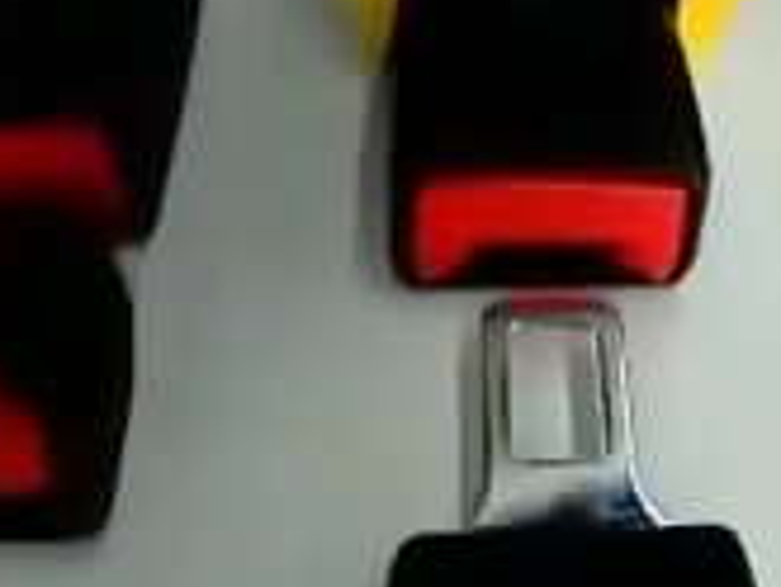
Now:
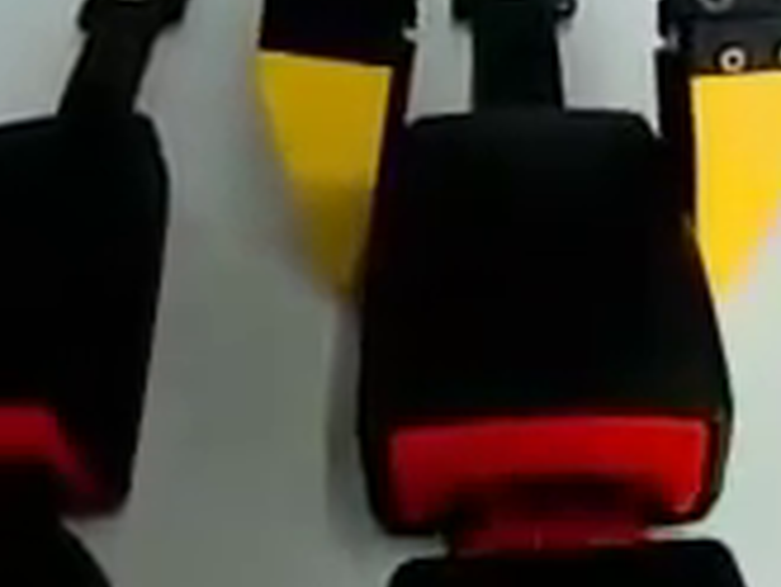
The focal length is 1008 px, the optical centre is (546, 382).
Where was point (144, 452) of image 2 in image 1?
[171, 197]
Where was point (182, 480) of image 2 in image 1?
[208, 234]
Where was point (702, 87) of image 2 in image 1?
out of view
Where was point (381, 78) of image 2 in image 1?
out of view
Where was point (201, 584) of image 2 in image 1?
[219, 306]
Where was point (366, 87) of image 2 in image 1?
out of view
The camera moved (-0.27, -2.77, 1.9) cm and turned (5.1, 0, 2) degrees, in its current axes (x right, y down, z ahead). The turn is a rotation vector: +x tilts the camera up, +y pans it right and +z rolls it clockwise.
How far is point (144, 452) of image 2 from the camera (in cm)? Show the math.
In image 1: (171, 197)
Lens distortion: too large to triangulate
Depth by eye ≈ 16.1 cm
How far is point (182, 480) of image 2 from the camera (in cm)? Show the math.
In image 1: (208, 234)
Lens distortion: too large to triangulate
Depth by eye ≈ 15.8 cm
